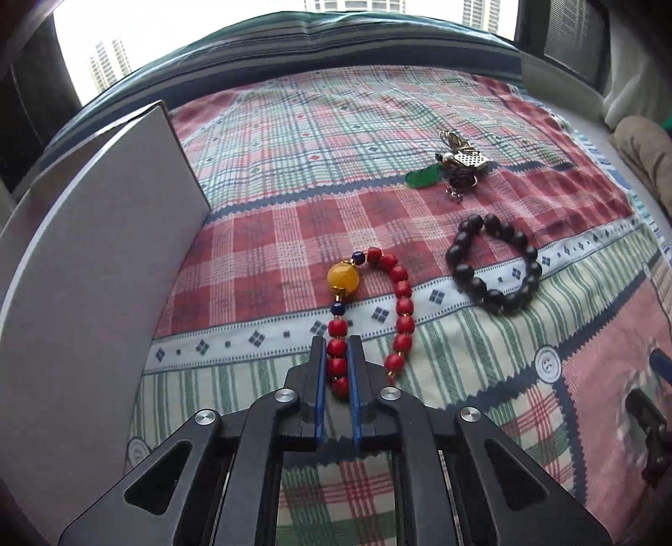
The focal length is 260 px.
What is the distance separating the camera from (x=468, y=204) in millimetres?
172

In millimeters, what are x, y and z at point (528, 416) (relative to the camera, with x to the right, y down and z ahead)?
(102, 73, 92)

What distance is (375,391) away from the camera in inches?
3.10

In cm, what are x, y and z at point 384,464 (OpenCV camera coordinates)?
(2.3, 8.5, 9.4)

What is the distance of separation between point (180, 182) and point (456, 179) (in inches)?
8.03

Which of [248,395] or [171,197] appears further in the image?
[171,197]

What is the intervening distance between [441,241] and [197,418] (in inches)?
6.32

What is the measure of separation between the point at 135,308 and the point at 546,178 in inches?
14.35

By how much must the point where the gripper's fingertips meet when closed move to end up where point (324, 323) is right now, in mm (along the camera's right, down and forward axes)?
(-4, -11, 3)

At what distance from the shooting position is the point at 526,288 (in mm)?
124

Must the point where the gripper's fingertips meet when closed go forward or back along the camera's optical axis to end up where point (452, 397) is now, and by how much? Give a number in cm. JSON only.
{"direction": "back", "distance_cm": 2.3}

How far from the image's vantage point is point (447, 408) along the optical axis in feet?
0.34

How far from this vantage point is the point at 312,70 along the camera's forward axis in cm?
34.4

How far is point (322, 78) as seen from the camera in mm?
322

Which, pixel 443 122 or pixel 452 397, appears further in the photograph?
pixel 443 122

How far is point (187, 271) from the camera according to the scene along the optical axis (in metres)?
0.16

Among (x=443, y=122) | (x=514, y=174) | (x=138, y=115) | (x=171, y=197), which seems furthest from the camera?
(x=443, y=122)

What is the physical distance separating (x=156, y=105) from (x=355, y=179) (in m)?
0.15

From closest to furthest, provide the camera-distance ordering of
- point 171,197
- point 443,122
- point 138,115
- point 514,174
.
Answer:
point 138,115 → point 171,197 → point 514,174 → point 443,122

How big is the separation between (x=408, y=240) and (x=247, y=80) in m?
0.41

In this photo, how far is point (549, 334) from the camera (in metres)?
0.11

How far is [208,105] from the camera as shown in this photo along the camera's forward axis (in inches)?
12.12

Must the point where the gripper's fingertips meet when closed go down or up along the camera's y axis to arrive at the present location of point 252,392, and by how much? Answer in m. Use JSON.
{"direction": "down", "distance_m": 0.022}

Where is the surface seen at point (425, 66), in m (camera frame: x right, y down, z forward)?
(0.179, -0.413, 0.358)

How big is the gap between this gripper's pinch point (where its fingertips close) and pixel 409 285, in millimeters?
52

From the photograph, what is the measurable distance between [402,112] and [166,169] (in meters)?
0.26
